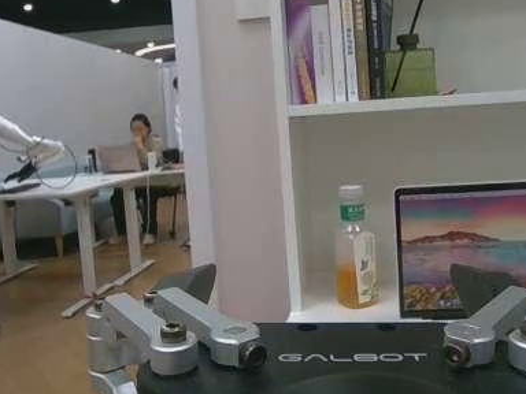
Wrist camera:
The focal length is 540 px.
Input: Not the length, the width: how wide is the bottle near (355, 244)?
Output: About 64 mm, judging by the image.
Input: I need the length of the bottle near (355, 244).
Output: About 205 mm.
Input: So how far away from us is the bottle near (355, 244) in this picture?
Output: Maybe 889 mm.
